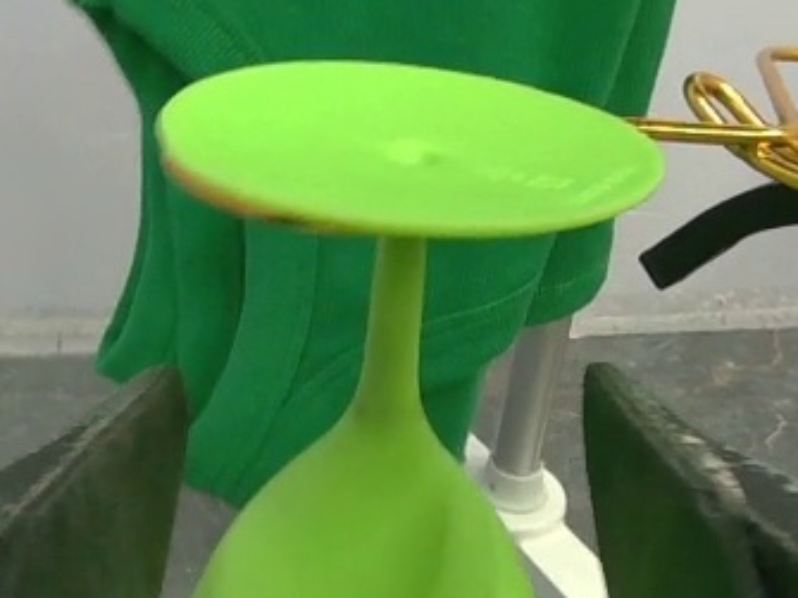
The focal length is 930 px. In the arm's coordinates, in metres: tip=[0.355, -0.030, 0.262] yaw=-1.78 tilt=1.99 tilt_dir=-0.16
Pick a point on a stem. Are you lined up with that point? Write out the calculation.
Stem: at (389, 372)
Spot straight below the gripper: (381, 385)
Offset right in the picture ≈ 0.001 m
Offset up in the picture ≈ 0.005 m
Picture right, in the arm's axes = (cos(yaw), sin(yaw)) = (cos(-1.78), sin(-1.78)) = (-0.208, -0.978)
Picture up, in the arm's axes = (-sin(yaw), cos(yaw)) = (0.978, -0.208)
Move = offset right · picture right + offset up · picture up = 0.001 · (-0.208, -0.978) + 0.005 · (0.978, -0.208) = (0.005, -0.002) m
Target = tip + move = (0.355, -0.030) + (0.005, -0.002) = (0.360, -0.032) m
Distance to move = √(0.005² + (-0.002)²) = 0.005 m
Lined up (within 0.02 m)? 0.005 < 0.02, so yes
